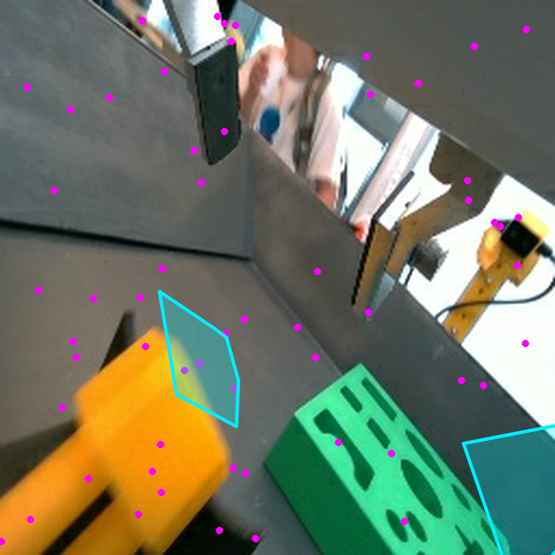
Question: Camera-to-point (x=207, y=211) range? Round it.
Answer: 21 inches

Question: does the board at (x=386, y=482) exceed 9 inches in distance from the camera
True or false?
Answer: true

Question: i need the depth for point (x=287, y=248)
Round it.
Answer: 25 inches

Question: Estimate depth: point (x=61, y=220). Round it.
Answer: 13 inches

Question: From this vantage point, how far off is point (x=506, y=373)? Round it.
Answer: 33 inches

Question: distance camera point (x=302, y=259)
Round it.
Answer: 24 inches

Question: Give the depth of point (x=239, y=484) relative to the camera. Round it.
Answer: 11 inches

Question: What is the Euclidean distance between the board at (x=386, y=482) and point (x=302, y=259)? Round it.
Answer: 14 inches

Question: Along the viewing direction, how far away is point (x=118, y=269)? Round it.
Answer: 14 inches

